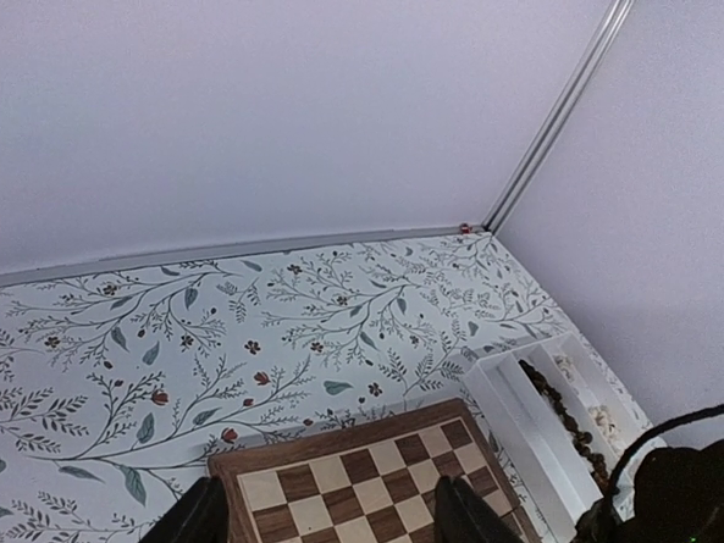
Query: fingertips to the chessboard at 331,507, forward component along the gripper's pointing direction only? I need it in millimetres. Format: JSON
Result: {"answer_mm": 143}
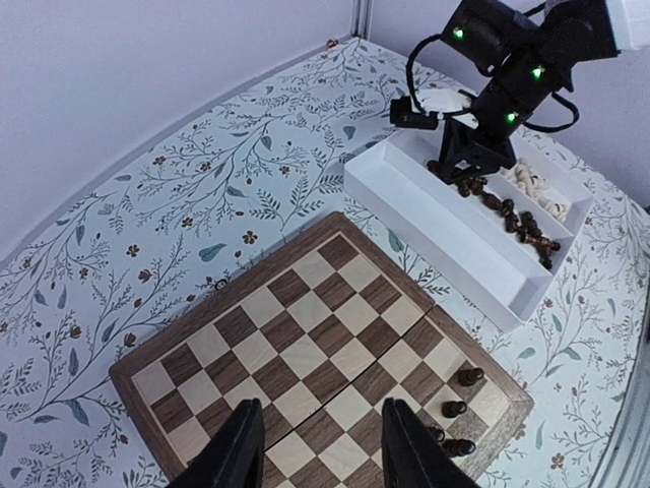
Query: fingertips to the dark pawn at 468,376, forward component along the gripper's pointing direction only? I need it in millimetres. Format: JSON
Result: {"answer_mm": 123}
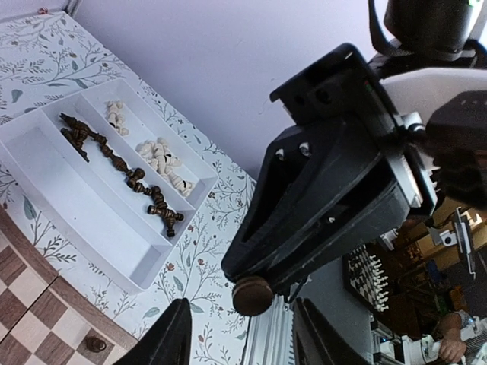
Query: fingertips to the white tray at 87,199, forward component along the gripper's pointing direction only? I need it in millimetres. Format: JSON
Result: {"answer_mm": 192}
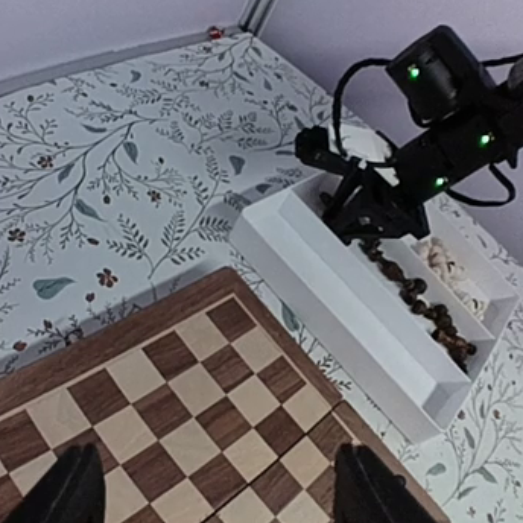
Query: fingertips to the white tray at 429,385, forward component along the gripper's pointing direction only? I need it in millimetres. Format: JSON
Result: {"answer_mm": 268}
